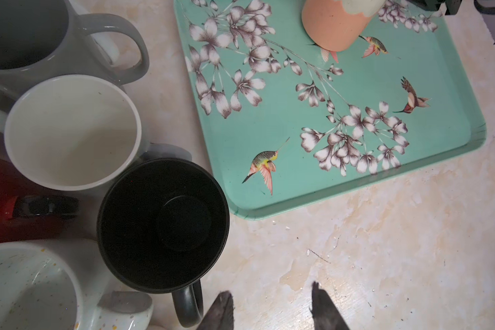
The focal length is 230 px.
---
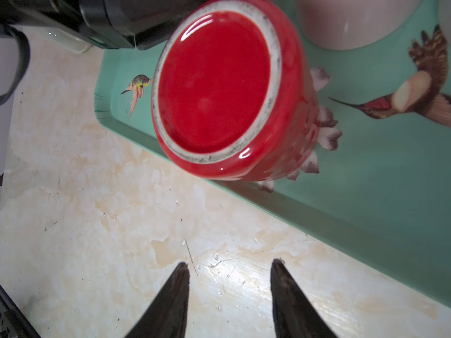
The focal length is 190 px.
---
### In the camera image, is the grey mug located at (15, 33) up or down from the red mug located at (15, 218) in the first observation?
up

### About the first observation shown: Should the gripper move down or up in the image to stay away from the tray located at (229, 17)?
down

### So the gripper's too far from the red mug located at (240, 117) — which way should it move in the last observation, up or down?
up

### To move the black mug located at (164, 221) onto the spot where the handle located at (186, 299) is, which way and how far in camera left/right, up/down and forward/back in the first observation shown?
right: 57 mm, down: 37 mm, back: 87 mm

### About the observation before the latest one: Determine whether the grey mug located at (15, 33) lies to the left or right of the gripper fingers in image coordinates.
left

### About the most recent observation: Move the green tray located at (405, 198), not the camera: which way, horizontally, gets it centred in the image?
left

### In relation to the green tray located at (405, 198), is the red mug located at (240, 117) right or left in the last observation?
left

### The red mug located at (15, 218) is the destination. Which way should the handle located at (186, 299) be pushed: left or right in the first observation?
left

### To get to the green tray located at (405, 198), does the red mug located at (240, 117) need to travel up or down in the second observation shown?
down

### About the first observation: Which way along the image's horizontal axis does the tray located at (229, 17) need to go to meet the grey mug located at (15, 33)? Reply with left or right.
left

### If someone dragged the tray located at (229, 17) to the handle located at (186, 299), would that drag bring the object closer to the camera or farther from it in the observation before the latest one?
closer

